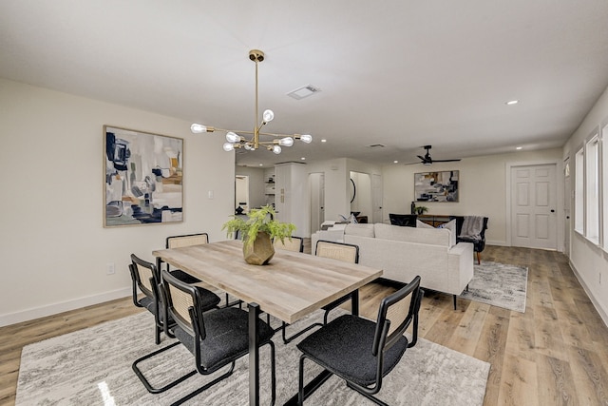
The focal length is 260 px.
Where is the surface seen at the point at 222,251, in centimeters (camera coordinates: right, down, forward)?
(-74, 44, 236)

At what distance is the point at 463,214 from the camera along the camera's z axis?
278 inches

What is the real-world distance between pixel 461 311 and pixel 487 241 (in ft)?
16.1

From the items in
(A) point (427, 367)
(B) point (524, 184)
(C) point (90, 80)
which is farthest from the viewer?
(B) point (524, 184)

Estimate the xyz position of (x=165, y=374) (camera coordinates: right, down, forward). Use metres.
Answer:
(-0.96, 1.18, 1.80)

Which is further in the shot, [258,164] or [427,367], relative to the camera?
[258,164]

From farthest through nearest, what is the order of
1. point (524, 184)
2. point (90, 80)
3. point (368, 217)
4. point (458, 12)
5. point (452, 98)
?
1. point (368, 217)
2. point (524, 184)
3. point (452, 98)
4. point (90, 80)
5. point (458, 12)

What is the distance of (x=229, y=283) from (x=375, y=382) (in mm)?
883

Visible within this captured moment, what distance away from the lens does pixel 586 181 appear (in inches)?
134

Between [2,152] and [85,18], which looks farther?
[2,152]

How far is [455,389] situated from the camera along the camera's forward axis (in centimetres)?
166

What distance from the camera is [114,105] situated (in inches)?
122

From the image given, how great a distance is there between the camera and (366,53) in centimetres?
201

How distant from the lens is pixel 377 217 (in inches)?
332

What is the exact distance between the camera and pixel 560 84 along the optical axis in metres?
2.52

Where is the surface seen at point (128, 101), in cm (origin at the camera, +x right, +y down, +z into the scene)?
(-202, -117, 300)

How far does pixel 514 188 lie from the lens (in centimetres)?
635

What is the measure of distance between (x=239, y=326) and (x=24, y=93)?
10.4ft

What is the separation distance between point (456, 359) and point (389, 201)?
679 cm

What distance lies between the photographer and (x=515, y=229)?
250 inches

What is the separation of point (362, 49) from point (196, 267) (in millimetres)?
2009

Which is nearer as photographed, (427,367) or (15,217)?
(427,367)

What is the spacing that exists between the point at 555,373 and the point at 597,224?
267 centimetres
